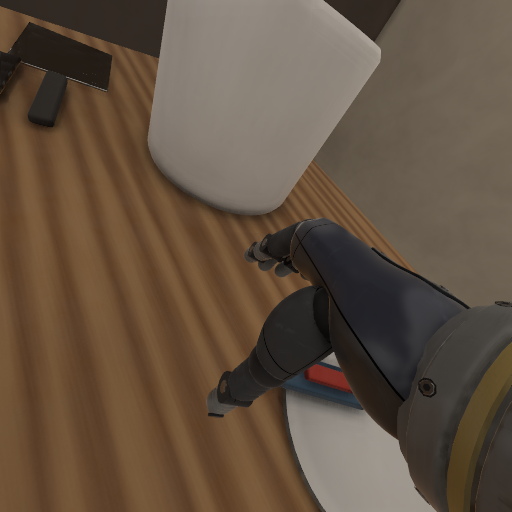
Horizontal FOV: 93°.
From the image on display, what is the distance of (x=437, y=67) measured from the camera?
184.7 centimetres

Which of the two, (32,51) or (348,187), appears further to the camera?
(348,187)

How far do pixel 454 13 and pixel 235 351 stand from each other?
272.0 centimetres

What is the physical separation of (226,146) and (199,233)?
0.157 m

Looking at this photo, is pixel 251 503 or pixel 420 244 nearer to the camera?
pixel 251 503

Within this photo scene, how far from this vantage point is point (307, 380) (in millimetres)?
325

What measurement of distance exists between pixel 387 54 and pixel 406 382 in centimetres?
286.1

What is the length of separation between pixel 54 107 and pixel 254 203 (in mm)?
409

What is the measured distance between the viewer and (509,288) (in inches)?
70.51

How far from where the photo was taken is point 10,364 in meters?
0.235

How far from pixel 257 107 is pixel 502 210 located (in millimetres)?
2235

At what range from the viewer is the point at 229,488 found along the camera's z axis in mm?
251

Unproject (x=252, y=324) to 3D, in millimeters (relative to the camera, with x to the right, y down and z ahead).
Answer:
(-5, 107, 381)

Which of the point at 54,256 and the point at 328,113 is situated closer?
the point at 54,256

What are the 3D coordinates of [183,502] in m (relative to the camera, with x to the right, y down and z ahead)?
(-0.069, 0.233, 0.230)

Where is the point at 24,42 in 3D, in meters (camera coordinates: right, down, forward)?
(-0.523, -0.483, 0.551)

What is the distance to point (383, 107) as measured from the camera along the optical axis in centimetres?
216.2

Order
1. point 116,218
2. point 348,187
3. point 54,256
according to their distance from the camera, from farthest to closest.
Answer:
point 348,187
point 116,218
point 54,256

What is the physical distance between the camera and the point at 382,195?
2.309 meters

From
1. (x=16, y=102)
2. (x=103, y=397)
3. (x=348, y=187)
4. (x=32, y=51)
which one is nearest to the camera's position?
(x=103, y=397)

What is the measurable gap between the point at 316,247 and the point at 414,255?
2.523 meters

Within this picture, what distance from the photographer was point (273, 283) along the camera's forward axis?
45.4cm

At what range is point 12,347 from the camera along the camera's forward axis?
242mm
